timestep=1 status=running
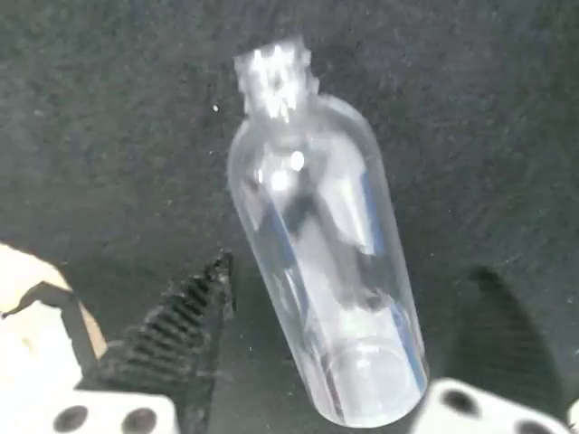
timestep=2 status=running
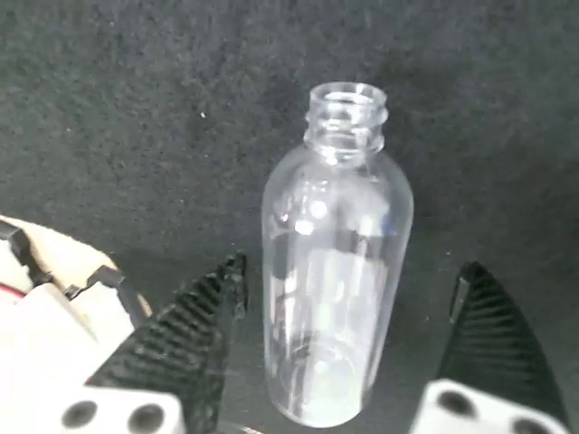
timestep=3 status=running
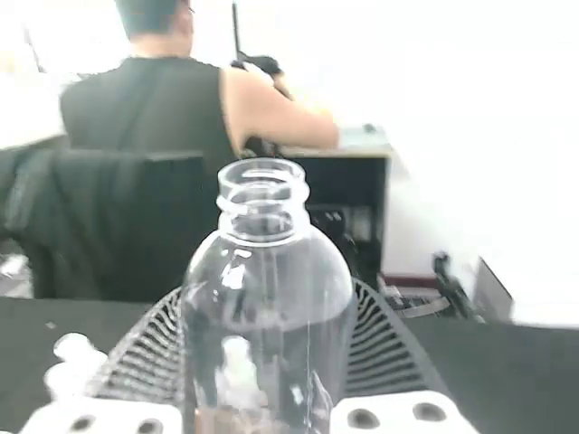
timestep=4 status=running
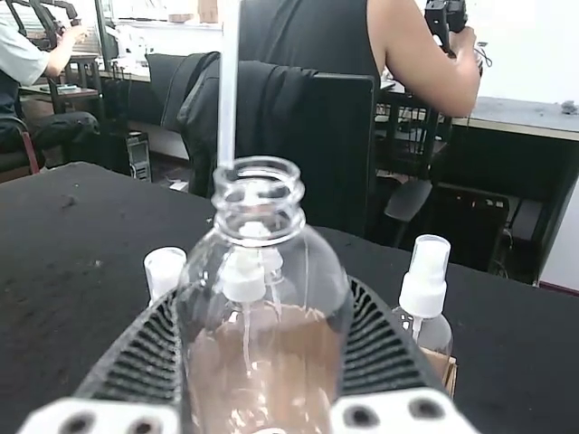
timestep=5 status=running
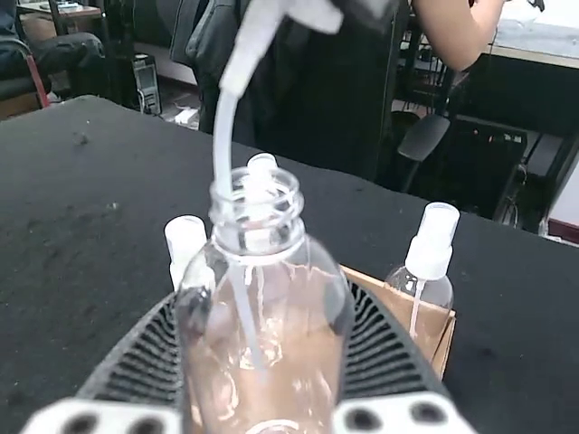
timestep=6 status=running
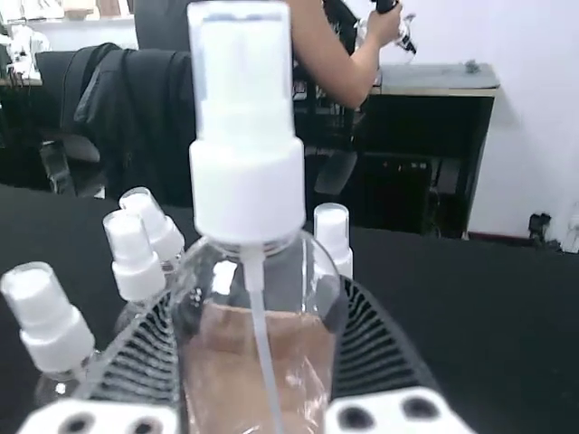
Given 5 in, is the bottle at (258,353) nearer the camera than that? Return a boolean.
true

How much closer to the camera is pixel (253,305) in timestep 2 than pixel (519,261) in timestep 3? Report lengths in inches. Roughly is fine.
38 in

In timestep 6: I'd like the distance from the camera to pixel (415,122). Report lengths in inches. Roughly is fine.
54 in

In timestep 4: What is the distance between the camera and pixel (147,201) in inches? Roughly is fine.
26 in

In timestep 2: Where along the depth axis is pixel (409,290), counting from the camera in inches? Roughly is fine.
6 in

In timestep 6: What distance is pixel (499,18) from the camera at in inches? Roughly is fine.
52 in

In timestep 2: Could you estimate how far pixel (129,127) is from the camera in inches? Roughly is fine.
6 in

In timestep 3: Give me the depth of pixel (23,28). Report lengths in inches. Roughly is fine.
70 in

